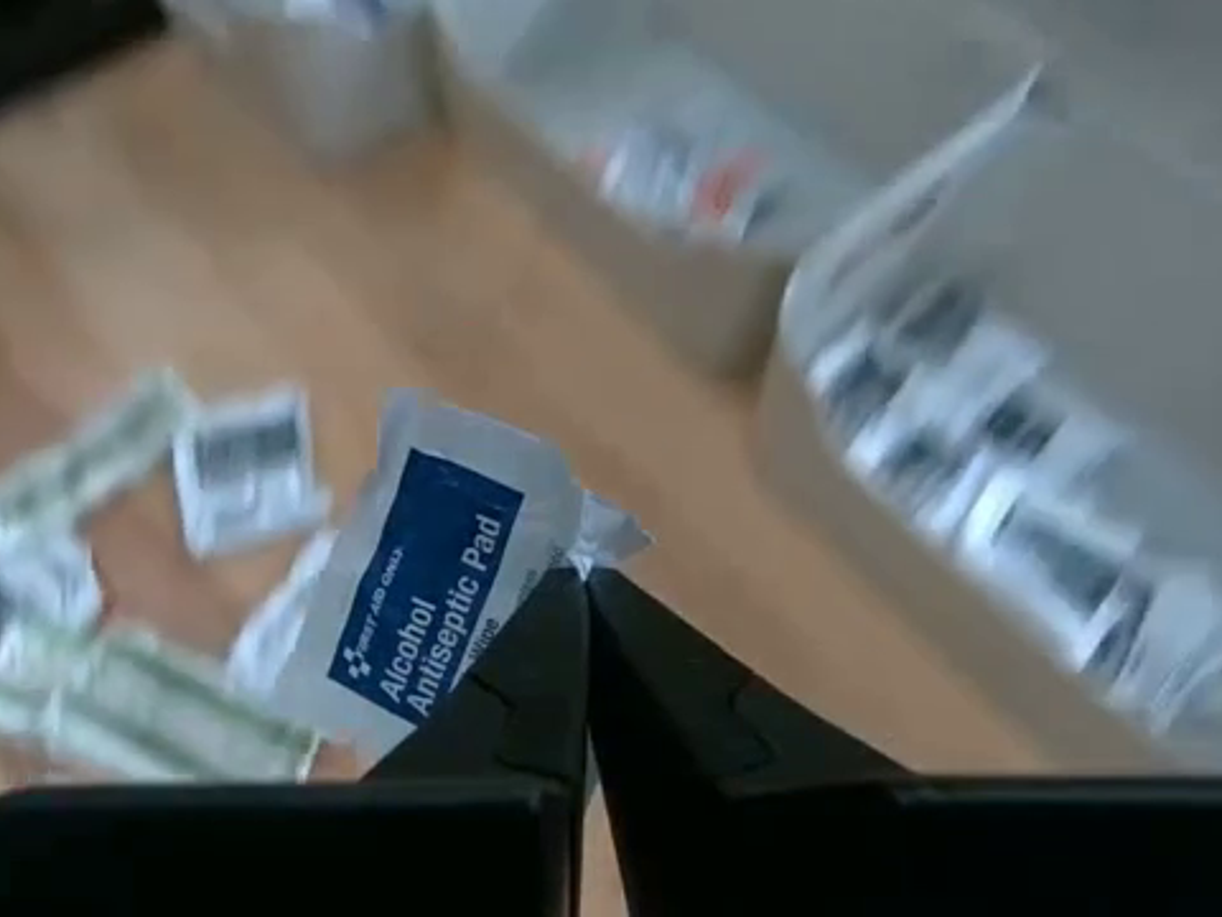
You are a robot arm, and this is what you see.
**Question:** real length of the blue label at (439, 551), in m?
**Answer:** 0.036 m

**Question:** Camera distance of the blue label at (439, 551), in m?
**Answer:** 0.118 m

